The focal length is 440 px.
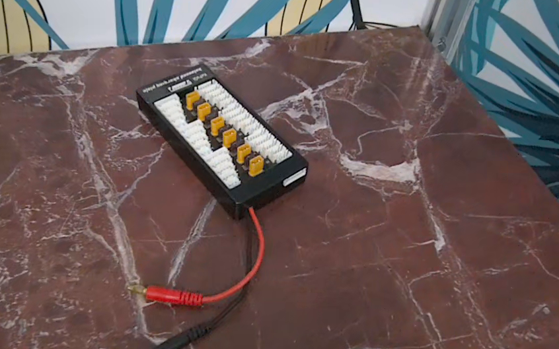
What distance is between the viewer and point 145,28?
0.473 m

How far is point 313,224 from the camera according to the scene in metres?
0.319

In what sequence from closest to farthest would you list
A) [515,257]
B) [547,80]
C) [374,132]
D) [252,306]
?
1. [252,306]
2. [515,257]
3. [374,132]
4. [547,80]

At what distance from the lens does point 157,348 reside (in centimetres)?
24.2

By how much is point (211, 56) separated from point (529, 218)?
1.011 ft

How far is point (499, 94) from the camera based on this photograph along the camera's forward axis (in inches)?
19.31

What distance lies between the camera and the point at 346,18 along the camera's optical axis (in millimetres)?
524

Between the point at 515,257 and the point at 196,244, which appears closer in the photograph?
the point at 196,244

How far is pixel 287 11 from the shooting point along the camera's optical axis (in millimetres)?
500

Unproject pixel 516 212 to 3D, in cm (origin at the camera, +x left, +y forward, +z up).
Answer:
(-18.1, 34.7, -2.8)

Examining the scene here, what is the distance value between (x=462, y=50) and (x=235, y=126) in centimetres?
32.4

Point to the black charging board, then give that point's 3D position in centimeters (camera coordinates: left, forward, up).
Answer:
(223, 135), at (4.4, 34.2, 2.7)

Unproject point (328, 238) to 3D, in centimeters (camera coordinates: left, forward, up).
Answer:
(-3.4, 31.2, -4.3)

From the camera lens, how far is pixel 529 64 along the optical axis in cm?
44.5

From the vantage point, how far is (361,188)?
1.140 feet

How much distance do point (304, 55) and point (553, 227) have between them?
0.263 m

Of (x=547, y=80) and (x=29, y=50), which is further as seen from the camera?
(x=29, y=50)

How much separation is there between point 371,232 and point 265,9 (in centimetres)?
27.8
